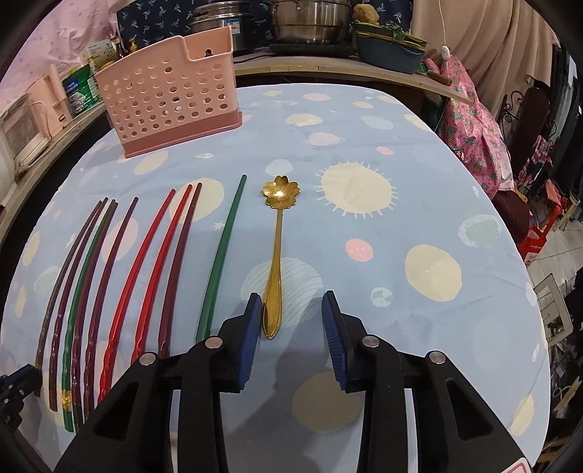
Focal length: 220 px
- How far away does pixel x=424, y=264 sit from the point where this was shot?
- 13.7 centimetres.
- How far away does pixel x=293, y=243 sit from the point where this was shot?
- 15.2 centimetres.
- How far away does pixel x=217, y=86 sit from the point where this was shot?
- 21.3 centimetres.
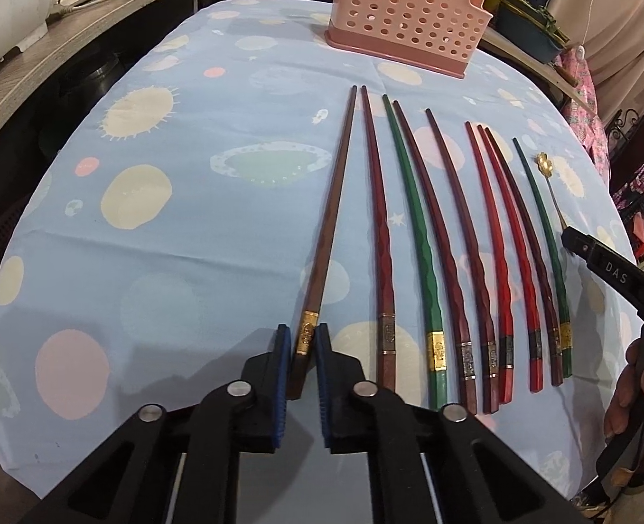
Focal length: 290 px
- How far away does pixel x=526, y=241 sit from the point where this was shot?
- 18.6 centimetres.
- How far away does pixel x=173, y=447 sit from the point where this was shot?
- 6.1 centimetres.
- How far away does pixel x=409, y=182 sit from the point where this was shot?
- 17.9 centimetres.
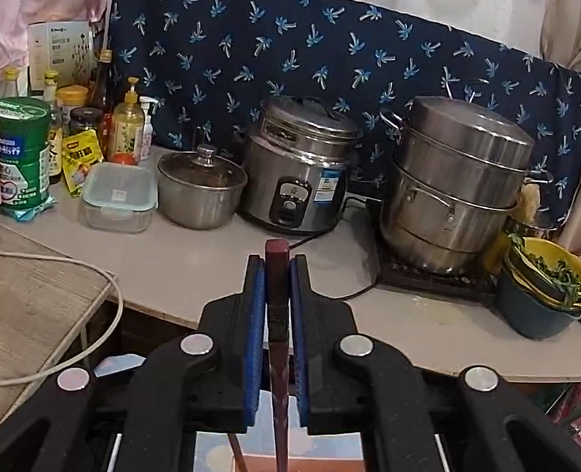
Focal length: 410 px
- How far away does pixel x=353, y=289 sit from the point where this was shot?
- 76.9 centimetres.
- How far away does pixel x=549, y=227 sit from the point where this was shot?
- 91.2 centimetres.
- How far away does pixel x=320, y=211 sit from the point where this was shot?
- 85.8 centimetres.
